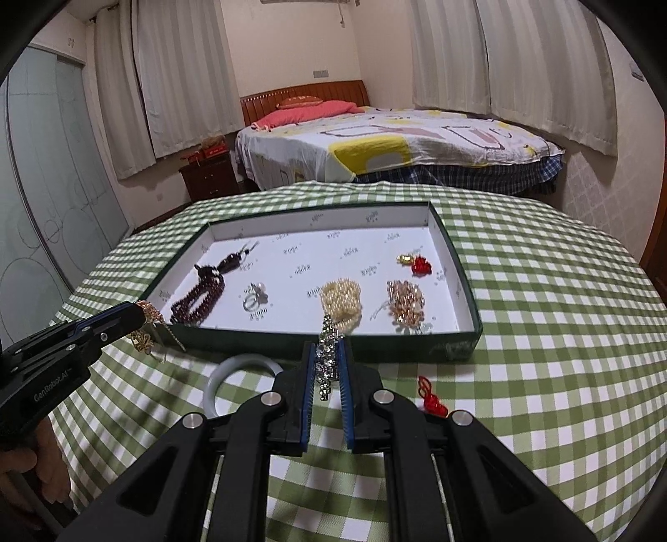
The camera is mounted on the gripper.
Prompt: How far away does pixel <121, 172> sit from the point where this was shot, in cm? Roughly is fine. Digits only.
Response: 170

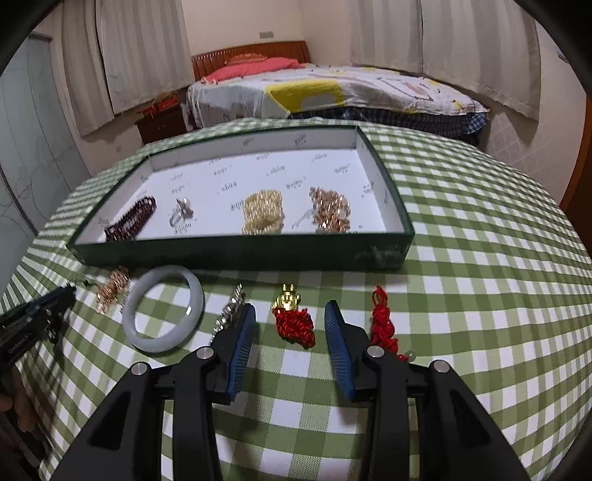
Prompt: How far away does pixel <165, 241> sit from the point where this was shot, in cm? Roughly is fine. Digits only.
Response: 14

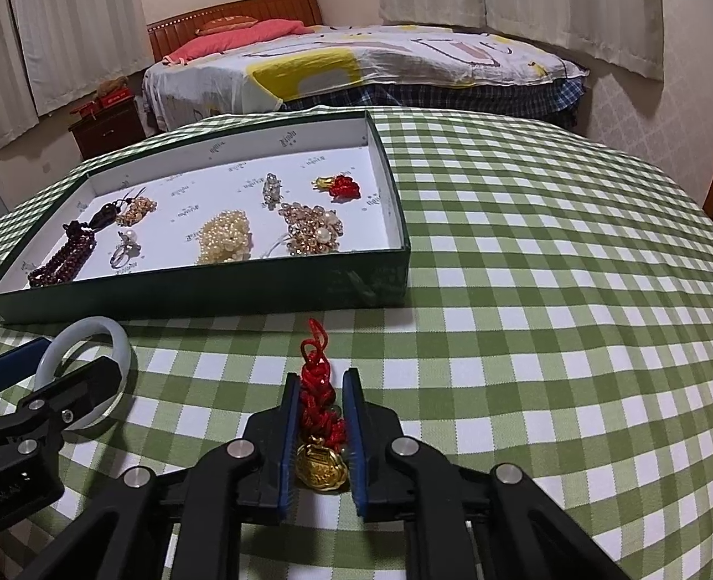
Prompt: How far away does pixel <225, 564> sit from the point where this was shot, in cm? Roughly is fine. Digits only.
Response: 4

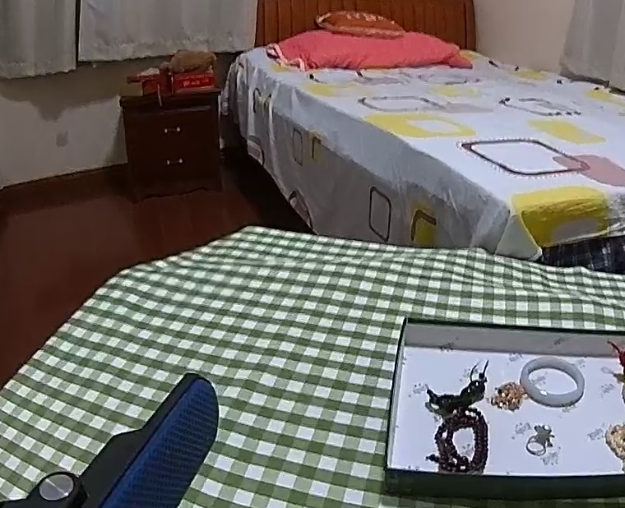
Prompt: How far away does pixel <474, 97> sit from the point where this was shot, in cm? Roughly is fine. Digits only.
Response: 157

